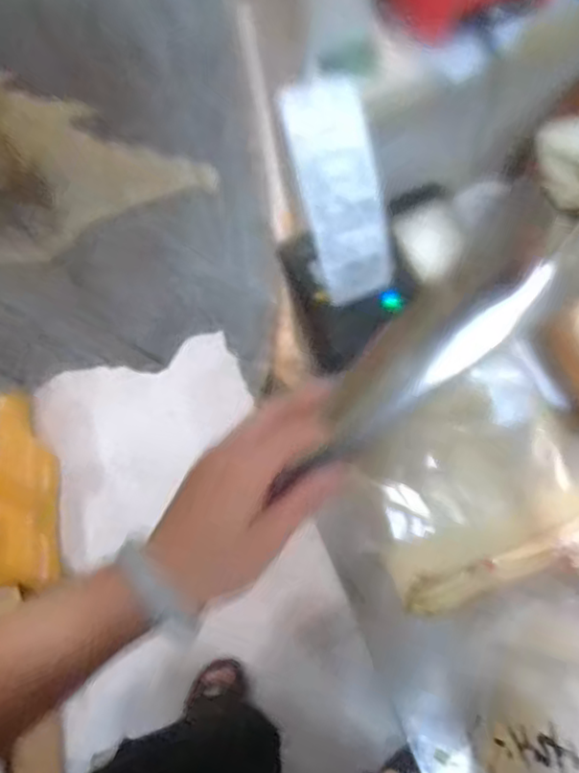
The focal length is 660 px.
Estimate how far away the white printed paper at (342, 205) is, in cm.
51.4
